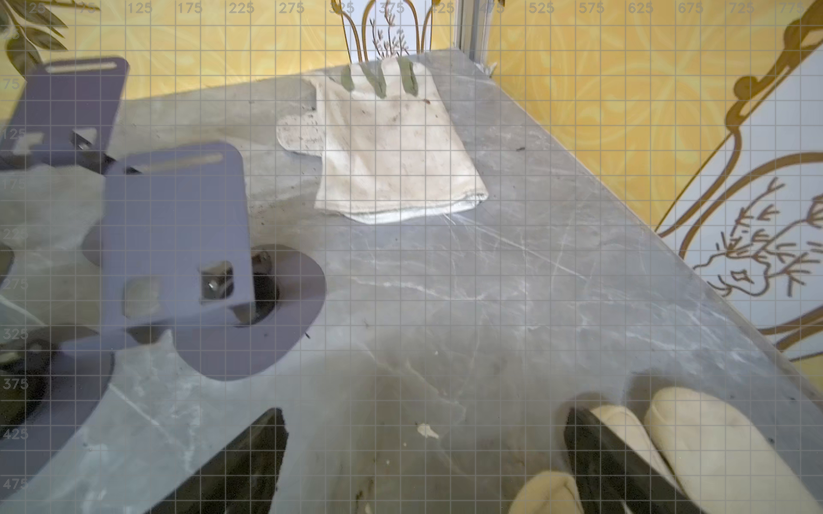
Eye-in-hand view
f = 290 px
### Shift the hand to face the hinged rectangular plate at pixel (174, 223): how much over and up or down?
Just 11.0 centimetres to the left and 4.4 centimetres up.

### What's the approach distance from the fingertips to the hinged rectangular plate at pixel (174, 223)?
Still 5.8 centimetres.

